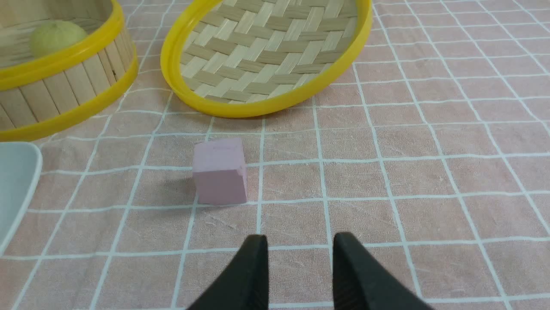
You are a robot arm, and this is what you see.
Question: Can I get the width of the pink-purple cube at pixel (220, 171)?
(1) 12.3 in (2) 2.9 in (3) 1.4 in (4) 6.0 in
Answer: 3

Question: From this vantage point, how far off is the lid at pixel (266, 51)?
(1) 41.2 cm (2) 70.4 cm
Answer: 1

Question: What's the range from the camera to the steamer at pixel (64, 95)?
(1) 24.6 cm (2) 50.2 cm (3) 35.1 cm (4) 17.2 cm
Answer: 3

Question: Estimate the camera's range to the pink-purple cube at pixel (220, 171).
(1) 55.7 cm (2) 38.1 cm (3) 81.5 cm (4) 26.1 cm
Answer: 4

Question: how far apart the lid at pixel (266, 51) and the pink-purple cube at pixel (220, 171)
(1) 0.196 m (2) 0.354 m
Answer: 1

